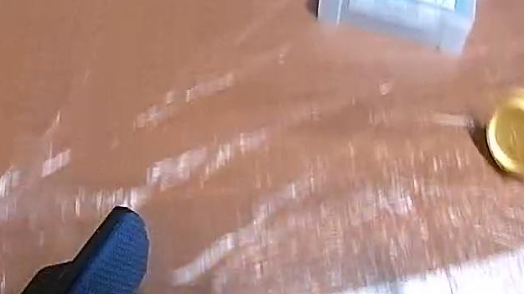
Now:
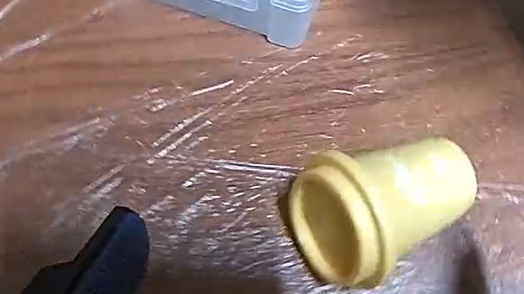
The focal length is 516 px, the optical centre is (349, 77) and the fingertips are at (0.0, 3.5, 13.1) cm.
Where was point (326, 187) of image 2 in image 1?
[517, 111]
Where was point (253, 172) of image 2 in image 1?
[452, 123]
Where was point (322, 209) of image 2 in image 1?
[512, 126]
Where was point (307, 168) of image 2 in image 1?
[501, 105]
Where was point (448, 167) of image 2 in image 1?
out of view
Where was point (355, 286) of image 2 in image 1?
out of view
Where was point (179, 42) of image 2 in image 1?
[383, 51]
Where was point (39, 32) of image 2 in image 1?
[278, 46]
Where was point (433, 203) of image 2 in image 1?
out of view
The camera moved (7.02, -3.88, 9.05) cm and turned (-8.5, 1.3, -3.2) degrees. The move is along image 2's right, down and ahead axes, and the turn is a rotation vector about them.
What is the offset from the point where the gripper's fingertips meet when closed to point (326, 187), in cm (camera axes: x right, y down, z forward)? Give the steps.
In image 1: (517, 111)
Lens distortion: small
With the camera's turn undone = (517, 111) rotated by (8.5, -1.3, 3.2) degrees = (504, 43)
Shift in x = 504 - 326 = 178 px
Pixels from centre = 504 - 349 = 155 px
Depth = (focal length * move right - pixels from centre * move ahead) / shift = (516 * 7.02 - 155 * 9.05) / 178 = (3622.32 - 1402.75) / 178 = 2219.57 / 178 = 12.5 cm
Right of the camera = (x - centre x) * depth / focal length = (326 - 349) * 12.5 / 516 = -0.6 cm
Down from the camera = (y - centre y) * depth / focal length = (187 - 77) * 12.5 / 516 = 2.7 cm
From the fingertips = (right, down, depth) - fingertips = (-0.6, 2.7, 12.5) - (0.0, 3.5, 13.1) = (-0.6, -0.8, -0.6) cm
Between the fingers? yes
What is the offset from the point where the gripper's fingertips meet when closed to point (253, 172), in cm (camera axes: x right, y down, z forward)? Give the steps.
In image 1: (452, 123)
Lens distortion: small
With the camera's turn undone = (452, 123) rotated by (8.5, -1.3, 3.2) degrees = (439, 52)
Shift in x = 439 - 253 = 186 px
Pixels from centre = 439 - 349 = 90 px
Depth = (focal length * move right - pixels from centre * move ahead) / shift = (516 * 7.02 - 90 * 9.05) / 186 = (3622.32 - 814.5) / 186 = 2807.82 / 186 = 15.1 cm
Right of the camera = (x - centre x) * depth / focal length = (253 - 349) * 15.1 / 516 = -2.8 cm
Down from the camera = (y - centre y) * depth / focal length = (172 - 77) * 15.1 / 516 = 2.8 cm
From the fingertips = (right, down, depth) - fingertips = (-2.8, 2.8, 15.1) - (0.0, 3.5, 13.1) = (-2.8, -0.7, 2.0) cm
Between the fingers? no
